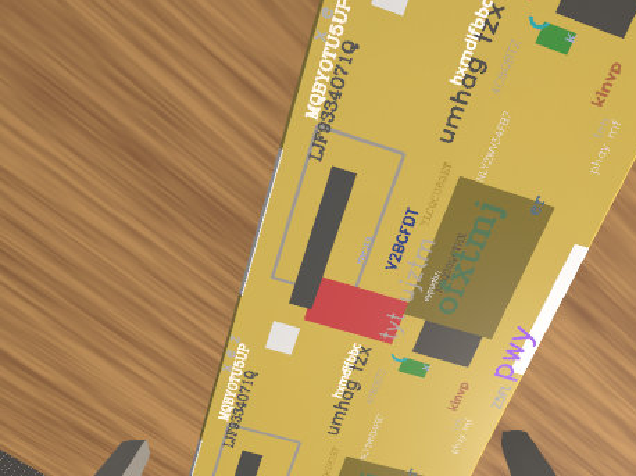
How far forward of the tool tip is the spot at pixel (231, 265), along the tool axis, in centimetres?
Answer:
roughly 9.2 centimetres
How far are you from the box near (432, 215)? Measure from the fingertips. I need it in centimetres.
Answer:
roughly 6.7 centimetres
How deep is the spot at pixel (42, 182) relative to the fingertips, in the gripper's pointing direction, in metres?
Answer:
roughly 0.093 metres
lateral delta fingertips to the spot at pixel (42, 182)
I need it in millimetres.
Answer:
left: 121 millimetres
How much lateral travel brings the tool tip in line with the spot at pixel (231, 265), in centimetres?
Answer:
left: 4.6 centimetres
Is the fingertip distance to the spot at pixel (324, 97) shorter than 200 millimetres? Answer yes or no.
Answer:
yes
